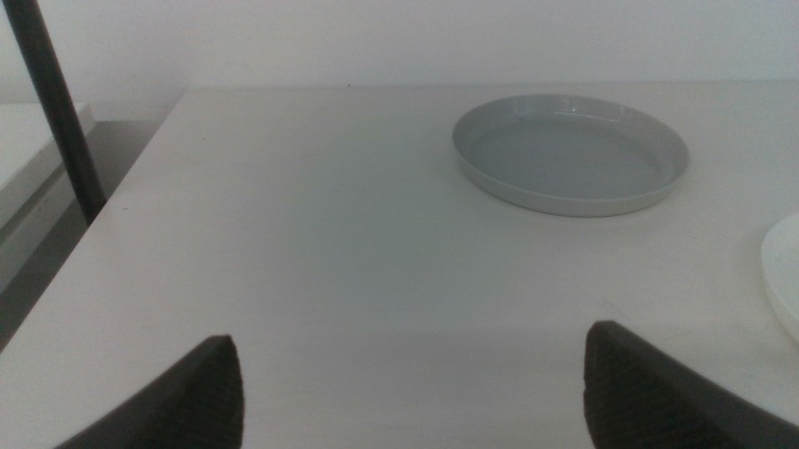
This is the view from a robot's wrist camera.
> Should a person facing the camera turn right to look at the grey bowl at (569,155)? Answer in JSON.
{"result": "no"}
> Turning the picture 90 degrees anticlockwise into portrait, which half would hold the grey bowl at (569,155), the bottom or top? Answer in JSON.
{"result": "top"}
